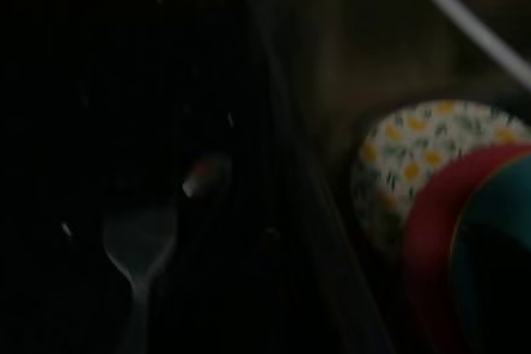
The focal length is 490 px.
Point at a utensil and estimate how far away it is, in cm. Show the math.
Location: (421, 138)
Opposite edges: (357, 214), (492, 106)
Span in the image = √((492 − 357)² + (214 − 106)²) = 173 px
Actual span ≈ 16.0 cm
Depth = focal length × actual span ÷ span in the image = 490 × 16.0 ÷ 173 = 45.3 cm
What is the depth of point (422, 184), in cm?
42.0
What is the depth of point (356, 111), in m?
0.445
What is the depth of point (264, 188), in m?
0.202
